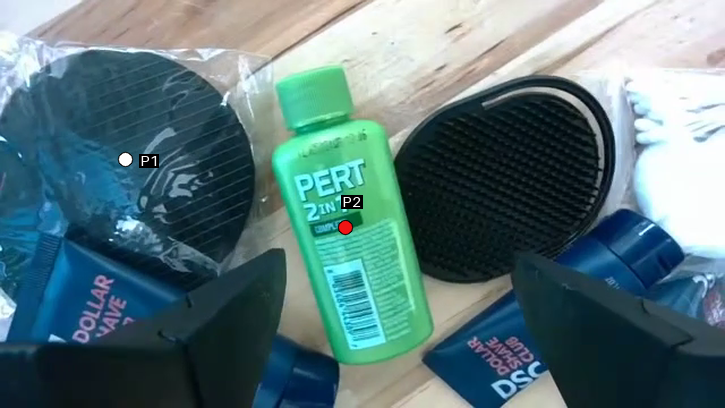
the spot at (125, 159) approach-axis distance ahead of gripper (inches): 0.6
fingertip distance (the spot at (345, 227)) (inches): 0.8
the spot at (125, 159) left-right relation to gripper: left
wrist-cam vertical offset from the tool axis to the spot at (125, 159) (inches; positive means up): 1.2
